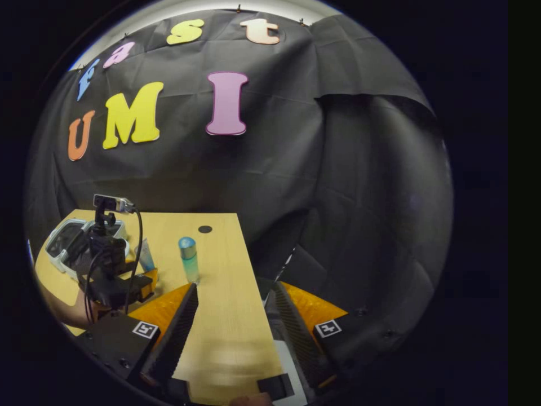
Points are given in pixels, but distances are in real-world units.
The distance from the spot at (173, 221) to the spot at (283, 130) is 71.0cm.
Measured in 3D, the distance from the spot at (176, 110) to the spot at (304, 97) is 61.2cm.
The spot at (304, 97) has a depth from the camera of 78.0cm.
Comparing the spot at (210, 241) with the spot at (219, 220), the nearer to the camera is the spot at (210, 241).
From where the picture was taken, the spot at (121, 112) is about 56.2cm away.
